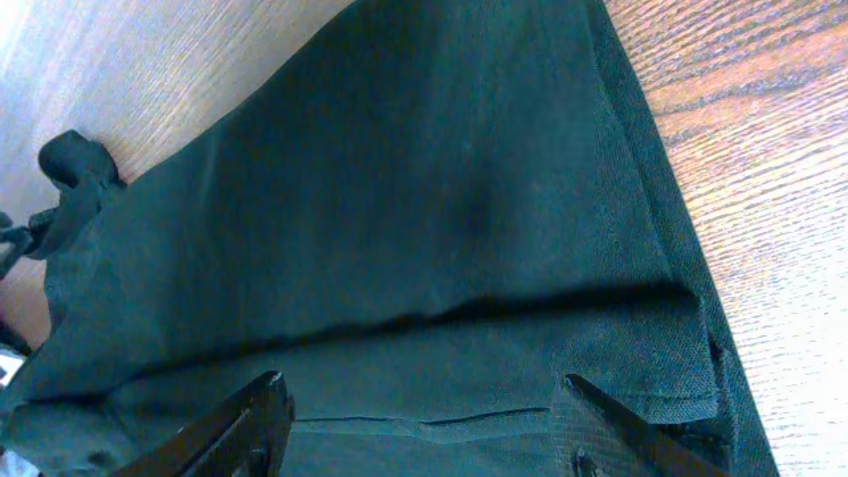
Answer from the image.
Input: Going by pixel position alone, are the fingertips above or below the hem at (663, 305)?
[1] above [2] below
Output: [2] below
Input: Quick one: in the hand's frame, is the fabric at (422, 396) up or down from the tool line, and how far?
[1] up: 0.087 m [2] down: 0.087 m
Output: [2] down: 0.087 m
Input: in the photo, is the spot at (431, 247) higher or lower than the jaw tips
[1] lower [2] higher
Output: [2] higher
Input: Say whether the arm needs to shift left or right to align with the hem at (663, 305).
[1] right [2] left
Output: [1] right
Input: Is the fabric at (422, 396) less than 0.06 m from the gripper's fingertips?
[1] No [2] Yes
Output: [1] No
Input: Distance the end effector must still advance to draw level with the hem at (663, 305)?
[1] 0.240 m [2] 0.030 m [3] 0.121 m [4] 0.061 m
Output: [4] 0.061 m
